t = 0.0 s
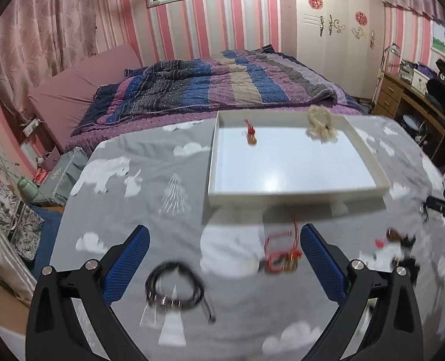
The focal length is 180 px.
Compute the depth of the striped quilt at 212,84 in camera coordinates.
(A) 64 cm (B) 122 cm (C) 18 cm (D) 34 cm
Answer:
(B) 122 cm
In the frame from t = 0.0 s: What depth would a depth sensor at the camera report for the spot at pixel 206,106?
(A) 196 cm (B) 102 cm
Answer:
(B) 102 cm
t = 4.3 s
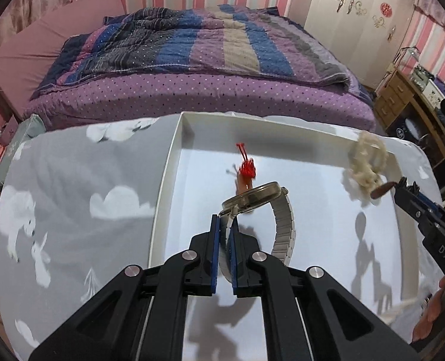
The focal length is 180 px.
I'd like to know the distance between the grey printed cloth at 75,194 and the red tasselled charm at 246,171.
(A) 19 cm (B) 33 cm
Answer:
(A) 19 cm
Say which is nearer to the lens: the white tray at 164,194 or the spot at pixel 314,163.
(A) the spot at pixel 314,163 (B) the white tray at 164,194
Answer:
(B) the white tray at 164,194
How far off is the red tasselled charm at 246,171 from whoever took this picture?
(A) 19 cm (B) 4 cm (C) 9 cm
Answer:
(A) 19 cm
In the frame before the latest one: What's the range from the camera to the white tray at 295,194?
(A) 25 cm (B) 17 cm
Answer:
(A) 25 cm
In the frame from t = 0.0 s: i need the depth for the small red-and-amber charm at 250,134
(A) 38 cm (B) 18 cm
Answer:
(A) 38 cm
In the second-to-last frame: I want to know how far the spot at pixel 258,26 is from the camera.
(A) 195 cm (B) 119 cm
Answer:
(A) 195 cm
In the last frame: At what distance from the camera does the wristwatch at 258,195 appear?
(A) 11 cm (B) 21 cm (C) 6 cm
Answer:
(A) 11 cm
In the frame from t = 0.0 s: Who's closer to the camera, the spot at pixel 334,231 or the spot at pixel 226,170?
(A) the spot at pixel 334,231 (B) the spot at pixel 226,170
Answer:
(A) the spot at pixel 334,231
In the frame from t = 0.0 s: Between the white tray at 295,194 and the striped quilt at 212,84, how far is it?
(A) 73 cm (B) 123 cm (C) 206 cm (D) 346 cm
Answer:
(B) 123 cm
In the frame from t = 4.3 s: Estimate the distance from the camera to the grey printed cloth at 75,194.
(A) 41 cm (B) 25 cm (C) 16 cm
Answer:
(C) 16 cm
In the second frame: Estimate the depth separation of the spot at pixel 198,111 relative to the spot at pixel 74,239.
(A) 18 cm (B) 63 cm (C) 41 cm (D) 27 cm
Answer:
(B) 63 cm
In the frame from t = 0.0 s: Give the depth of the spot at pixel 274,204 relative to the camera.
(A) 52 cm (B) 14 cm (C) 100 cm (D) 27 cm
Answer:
(D) 27 cm
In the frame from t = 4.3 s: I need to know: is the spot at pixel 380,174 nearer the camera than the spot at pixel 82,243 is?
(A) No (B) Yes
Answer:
(A) No
